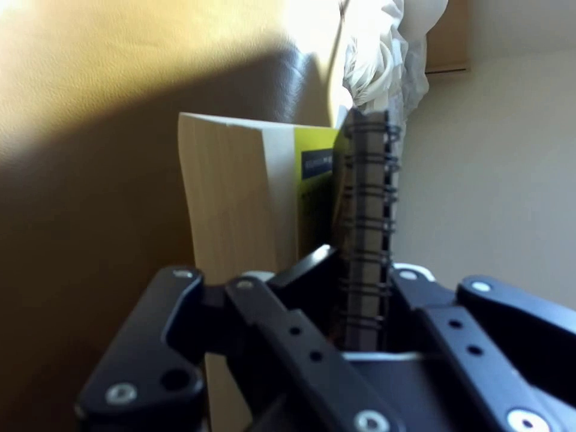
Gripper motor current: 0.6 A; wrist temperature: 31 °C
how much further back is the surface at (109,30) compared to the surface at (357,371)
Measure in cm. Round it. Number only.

17

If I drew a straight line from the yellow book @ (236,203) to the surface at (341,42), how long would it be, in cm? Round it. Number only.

29

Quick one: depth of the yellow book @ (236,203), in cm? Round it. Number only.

17

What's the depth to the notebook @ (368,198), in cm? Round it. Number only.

13

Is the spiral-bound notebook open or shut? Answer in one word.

Shut

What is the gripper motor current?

0.6 A

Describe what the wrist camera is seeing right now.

The dark jaws of a gripper are around a spiral-bound notebook, with a thick book that has some yellow on its cover right beside it. They are on a brown surface that is partly in bright light and partly in shadow. Some white, plastic-looking material lies behind them, next to a pale wall.

